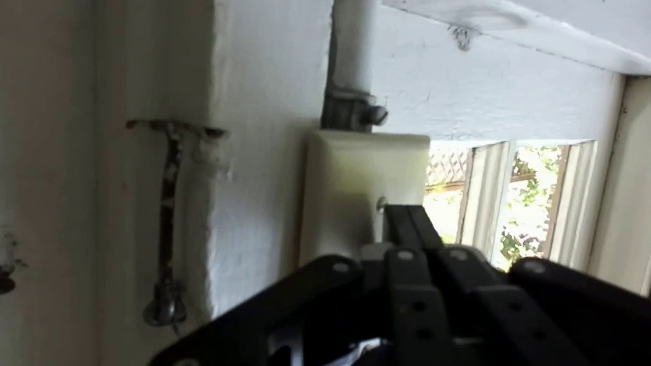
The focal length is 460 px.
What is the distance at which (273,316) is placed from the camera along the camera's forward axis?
0.10m

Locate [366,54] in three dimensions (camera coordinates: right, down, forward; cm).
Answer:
(1.5, -4.9, 17.5)

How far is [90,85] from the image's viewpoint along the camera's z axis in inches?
6.36

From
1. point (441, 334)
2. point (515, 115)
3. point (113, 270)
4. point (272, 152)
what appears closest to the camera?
point (441, 334)

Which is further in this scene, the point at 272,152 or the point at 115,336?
the point at 115,336

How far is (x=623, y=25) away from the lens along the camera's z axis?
0.990 ft

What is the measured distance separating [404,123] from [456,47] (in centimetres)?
6.1

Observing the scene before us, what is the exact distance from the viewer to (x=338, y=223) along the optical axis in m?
0.16

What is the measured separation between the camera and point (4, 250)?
0.15 meters

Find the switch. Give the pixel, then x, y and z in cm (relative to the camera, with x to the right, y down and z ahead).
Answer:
(347, 183), at (0.7, 0.0, 15.9)

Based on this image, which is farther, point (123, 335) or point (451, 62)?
point (451, 62)

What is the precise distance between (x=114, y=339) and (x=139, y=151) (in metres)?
0.08

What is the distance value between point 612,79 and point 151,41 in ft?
1.53

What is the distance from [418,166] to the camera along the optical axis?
0.620ft

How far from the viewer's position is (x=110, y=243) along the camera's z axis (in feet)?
0.54

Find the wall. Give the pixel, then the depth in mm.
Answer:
[8, 113], 146 mm

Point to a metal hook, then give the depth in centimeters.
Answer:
[168, 207], 13.7 centimeters

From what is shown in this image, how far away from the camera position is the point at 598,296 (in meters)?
0.11

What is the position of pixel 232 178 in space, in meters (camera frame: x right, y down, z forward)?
(-0.028, -0.001, 0.136)

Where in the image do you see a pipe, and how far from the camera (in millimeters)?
[356, 31], 172 millimeters

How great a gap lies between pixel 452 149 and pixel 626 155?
298 mm
